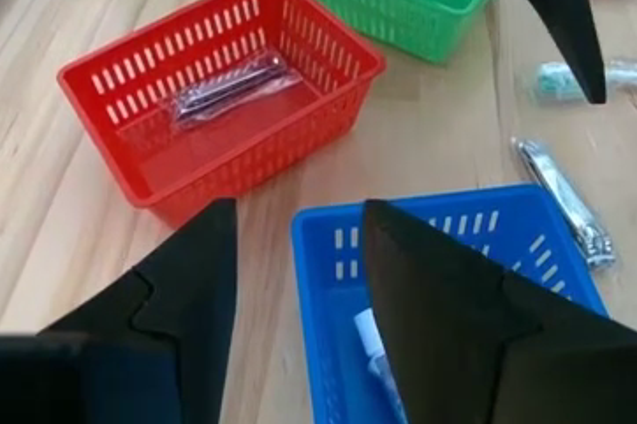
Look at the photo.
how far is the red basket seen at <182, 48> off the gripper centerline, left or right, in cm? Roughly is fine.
left by 5 cm
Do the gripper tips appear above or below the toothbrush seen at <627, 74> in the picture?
below
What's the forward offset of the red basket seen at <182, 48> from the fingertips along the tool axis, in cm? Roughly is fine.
approximately 25 cm
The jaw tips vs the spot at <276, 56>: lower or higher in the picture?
lower
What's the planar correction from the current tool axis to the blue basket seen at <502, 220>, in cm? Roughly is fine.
right by 10 cm and down by 7 cm
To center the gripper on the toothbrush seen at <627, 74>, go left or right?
right
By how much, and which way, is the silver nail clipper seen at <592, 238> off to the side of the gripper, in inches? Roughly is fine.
right by 6 in
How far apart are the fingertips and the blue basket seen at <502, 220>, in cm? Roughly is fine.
approximately 18 cm
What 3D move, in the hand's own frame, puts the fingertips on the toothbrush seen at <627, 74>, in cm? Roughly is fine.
right by 22 cm, down by 3 cm and forward by 24 cm
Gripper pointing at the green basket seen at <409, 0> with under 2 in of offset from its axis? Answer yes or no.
no
